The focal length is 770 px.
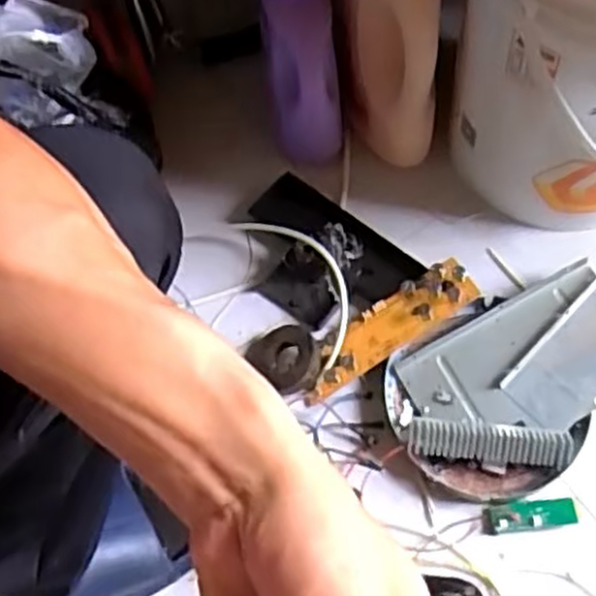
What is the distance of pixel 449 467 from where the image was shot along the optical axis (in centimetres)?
75.8

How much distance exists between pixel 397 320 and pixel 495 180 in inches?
8.00

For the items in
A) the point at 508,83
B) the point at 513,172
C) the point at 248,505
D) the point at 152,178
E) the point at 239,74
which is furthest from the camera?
the point at 239,74

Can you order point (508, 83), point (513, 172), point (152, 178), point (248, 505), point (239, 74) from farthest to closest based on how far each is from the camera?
point (239, 74), point (513, 172), point (508, 83), point (152, 178), point (248, 505)

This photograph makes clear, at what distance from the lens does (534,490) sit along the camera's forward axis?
0.737 metres

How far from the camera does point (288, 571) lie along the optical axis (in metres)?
0.283

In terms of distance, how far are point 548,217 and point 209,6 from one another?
0.492m

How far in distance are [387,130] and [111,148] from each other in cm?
49.0

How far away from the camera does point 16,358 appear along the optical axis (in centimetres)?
33.0

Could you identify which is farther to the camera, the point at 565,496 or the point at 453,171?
the point at 453,171

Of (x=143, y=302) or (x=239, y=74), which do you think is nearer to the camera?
(x=143, y=302)

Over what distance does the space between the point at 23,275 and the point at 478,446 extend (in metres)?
0.530

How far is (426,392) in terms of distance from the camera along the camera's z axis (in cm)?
78.8

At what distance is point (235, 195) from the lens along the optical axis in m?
0.901

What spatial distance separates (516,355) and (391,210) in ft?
0.765

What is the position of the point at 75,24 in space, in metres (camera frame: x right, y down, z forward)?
(-0.223, -0.276, 0.759)

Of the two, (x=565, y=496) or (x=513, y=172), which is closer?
(x=565, y=496)

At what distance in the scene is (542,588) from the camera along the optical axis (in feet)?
2.339

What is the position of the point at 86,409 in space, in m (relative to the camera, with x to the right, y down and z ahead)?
(-0.084, 0.043, 0.327)

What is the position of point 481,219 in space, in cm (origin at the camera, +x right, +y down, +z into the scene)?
(21.4, -9.3, 87.7)

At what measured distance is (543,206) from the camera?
853 mm

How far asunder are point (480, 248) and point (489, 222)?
34 mm

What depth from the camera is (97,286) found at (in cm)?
32.1
